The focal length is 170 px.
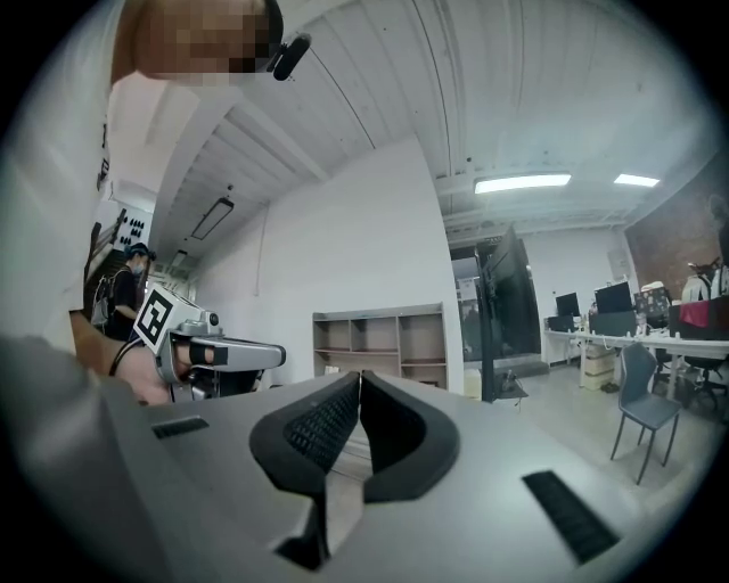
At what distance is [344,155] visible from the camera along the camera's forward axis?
1565 millimetres

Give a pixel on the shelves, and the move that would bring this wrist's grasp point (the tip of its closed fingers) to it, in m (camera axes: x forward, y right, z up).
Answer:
[382,347], offset (1.012, 0.112, -0.344)

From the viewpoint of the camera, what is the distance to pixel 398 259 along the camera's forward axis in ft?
3.87

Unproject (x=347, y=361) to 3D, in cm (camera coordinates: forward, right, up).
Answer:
(120.8, -13.7, -53.6)

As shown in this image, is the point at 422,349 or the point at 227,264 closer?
the point at 422,349

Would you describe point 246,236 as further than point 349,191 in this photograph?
Yes

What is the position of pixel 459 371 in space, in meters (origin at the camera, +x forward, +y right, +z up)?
(0.899, 0.557, -0.497)

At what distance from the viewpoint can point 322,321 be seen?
4.228 ft

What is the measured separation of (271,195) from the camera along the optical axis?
2.00 meters

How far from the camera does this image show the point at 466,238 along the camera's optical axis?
3131 millimetres

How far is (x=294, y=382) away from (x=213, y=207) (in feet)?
6.97

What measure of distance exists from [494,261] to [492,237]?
236.3 centimetres

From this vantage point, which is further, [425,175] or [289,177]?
[289,177]

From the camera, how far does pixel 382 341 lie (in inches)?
44.41

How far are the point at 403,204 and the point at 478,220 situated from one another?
6.983ft

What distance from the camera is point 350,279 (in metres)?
1.31

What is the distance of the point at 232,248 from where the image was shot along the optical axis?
233.9cm

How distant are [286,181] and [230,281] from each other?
1.65m
